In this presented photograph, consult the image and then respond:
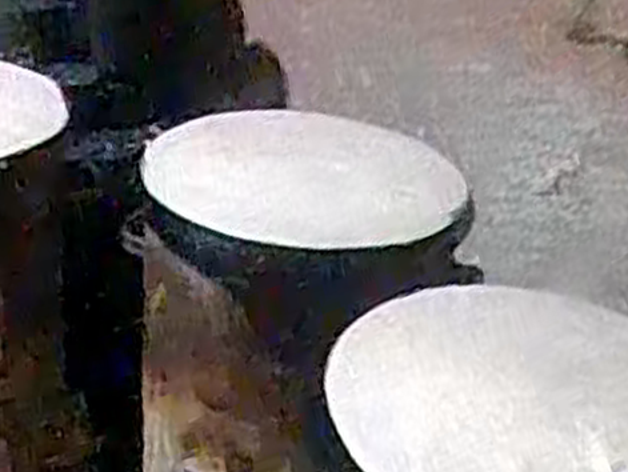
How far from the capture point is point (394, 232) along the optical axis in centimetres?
113.8

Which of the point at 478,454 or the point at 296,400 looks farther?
the point at 296,400

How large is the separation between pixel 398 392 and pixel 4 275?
0.61 meters

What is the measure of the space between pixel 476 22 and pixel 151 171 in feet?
2.29

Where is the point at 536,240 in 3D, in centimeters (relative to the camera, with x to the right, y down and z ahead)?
(35.7, 0.7, 171.9)

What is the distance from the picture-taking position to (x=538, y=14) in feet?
5.13

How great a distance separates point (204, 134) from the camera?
1278 mm

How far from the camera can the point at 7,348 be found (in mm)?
1333

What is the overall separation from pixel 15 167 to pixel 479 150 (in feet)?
2.60

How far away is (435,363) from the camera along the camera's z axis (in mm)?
911

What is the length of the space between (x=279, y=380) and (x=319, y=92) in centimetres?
80.7

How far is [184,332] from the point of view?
118.2 centimetres

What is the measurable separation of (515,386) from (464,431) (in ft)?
0.32

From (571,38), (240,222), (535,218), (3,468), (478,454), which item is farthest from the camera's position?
(535,218)

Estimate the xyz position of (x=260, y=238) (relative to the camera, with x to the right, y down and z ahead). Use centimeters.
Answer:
(-5.5, 0.2, 109.9)

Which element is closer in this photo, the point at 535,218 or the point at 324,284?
the point at 324,284

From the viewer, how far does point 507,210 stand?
1.73m

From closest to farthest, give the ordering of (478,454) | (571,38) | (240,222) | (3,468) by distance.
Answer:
(478,454) < (240,222) < (3,468) < (571,38)

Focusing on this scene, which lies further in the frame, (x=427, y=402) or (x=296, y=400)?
(x=296, y=400)

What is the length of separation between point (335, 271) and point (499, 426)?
0.33m

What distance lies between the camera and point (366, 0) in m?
1.72

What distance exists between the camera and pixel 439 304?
3.398 feet

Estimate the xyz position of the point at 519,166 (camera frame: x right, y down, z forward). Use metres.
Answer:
(0.325, -0.111, 1.693)
